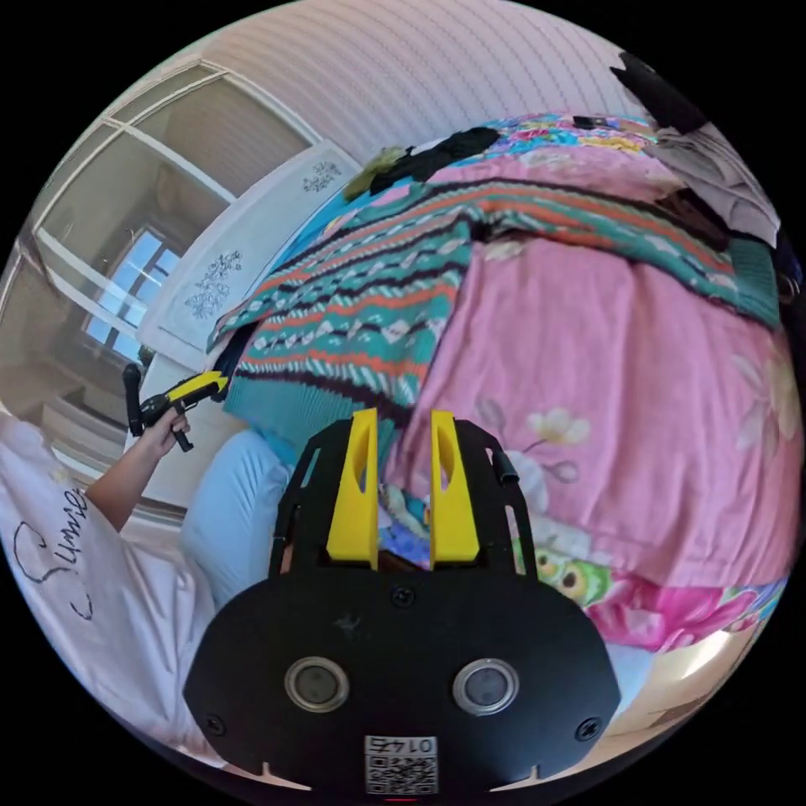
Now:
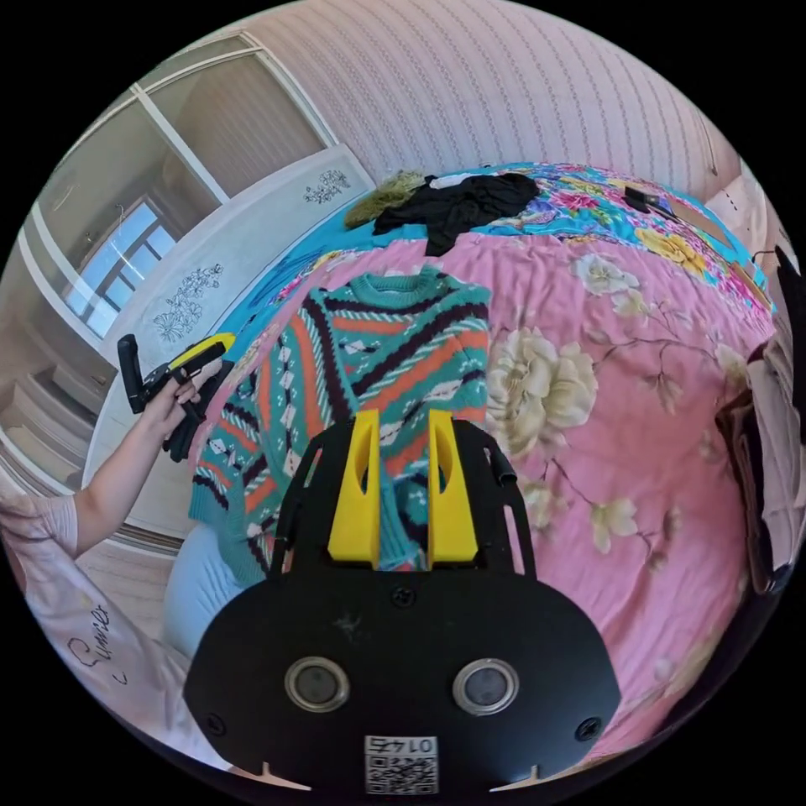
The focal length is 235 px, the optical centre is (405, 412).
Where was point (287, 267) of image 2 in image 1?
[300, 243]
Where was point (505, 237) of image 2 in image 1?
[473, 164]
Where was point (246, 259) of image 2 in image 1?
[262, 244]
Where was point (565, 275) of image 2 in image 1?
[512, 165]
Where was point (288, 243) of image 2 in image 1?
[296, 227]
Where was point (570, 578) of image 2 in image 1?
[559, 272]
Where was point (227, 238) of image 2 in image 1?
[243, 229]
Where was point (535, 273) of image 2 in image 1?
[491, 170]
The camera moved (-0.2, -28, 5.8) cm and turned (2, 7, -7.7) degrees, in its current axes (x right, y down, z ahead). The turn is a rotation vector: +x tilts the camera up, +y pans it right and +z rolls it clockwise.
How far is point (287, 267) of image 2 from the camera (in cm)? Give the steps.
In image 1: (300, 243)
Lens distortion: too large to triangulate
Depth by eye ≈ 99.3 cm
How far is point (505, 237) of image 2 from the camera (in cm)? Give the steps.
In image 1: (473, 164)
Lens distortion: too large to triangulate
Depth by eye ≈ 45.2 cm
